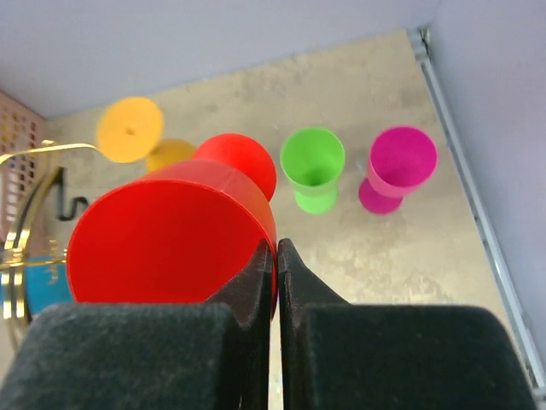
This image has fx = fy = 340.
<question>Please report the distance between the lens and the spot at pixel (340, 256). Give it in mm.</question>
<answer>560 millimetres</answer>
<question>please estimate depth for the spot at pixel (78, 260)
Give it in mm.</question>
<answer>129 millimetres</answer>
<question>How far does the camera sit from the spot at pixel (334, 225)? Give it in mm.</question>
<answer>574 millimetres</answer>
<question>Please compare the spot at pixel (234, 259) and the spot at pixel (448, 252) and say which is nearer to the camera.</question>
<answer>The spot at pixel (234, 259)</answer>
